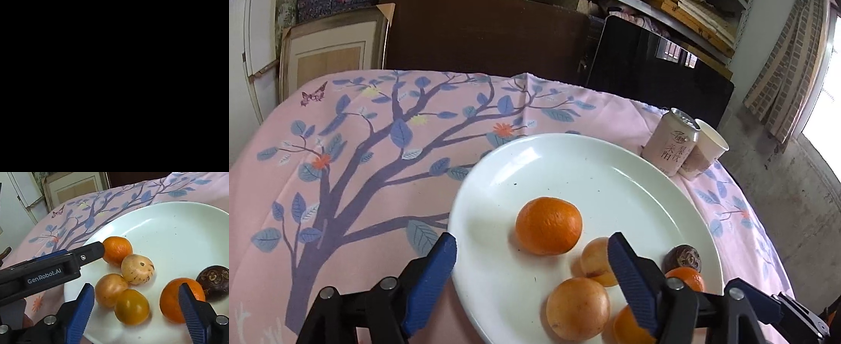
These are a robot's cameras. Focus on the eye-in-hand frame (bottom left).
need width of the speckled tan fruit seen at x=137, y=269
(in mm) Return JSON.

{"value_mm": 41}

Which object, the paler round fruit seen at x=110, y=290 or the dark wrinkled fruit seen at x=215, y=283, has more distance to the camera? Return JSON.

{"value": "paler round fruit"}

